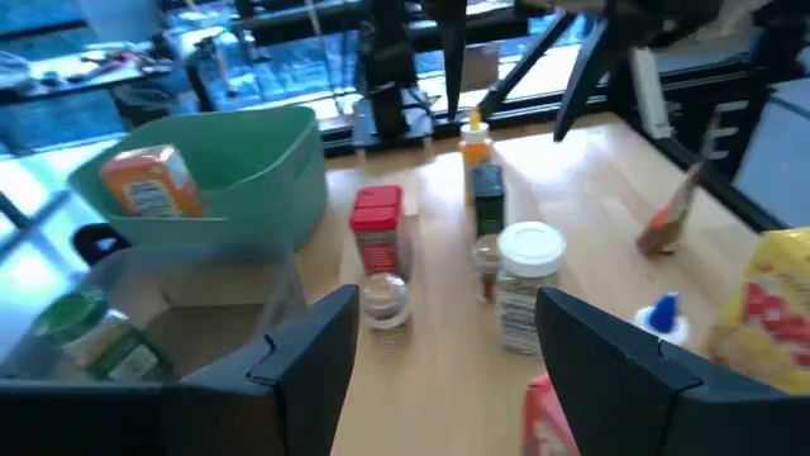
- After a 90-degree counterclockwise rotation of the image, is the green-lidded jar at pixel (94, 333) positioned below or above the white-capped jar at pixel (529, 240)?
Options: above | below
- below
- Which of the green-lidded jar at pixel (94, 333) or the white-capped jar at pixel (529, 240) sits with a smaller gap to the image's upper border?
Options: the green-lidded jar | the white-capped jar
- the white-capped jar
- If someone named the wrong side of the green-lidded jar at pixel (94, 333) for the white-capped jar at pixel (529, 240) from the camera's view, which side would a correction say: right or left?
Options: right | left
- right
